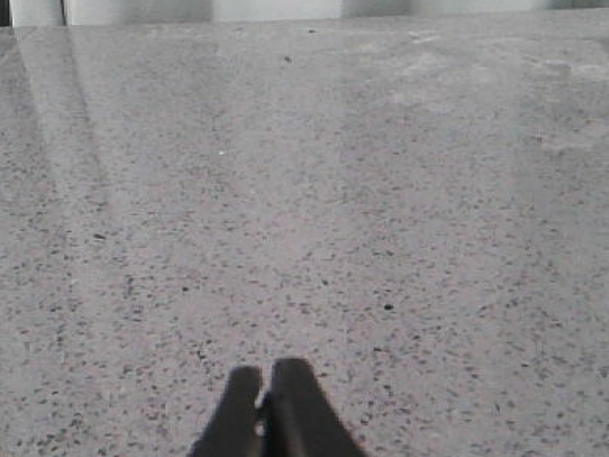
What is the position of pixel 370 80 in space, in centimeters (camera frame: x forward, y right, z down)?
(49.6, 4.3, -9.6)

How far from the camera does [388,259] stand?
30.1 centimetres

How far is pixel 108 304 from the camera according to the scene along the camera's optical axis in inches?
10.83

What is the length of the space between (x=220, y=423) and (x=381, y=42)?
0.509 meters

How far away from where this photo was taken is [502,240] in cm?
31.4

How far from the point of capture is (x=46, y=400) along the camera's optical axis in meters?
0.231

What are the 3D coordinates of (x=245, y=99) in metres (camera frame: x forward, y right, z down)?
(0.469, -0.036, -0.080)

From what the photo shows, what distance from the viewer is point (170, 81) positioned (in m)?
0.498

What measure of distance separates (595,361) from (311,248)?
11.2 cm

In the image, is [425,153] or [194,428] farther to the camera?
[425,153]

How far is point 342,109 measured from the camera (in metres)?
0.448

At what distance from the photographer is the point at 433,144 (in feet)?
1.319

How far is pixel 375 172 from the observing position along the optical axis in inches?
14.65

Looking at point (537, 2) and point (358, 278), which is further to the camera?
point (537, 2)

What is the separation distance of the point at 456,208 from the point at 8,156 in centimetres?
22.8

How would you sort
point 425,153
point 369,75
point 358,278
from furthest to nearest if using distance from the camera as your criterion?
point 369,75, point 425,153, point 358,278

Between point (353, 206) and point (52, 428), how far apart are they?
16.7 centimetres

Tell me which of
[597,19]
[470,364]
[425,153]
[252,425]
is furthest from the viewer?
[597,19]

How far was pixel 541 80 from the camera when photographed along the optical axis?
490 mm

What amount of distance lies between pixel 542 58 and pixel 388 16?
16.7 centimetres

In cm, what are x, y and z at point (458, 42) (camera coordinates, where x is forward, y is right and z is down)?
(56.8, 11.2, -13.6)

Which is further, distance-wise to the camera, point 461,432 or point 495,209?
point 495,209
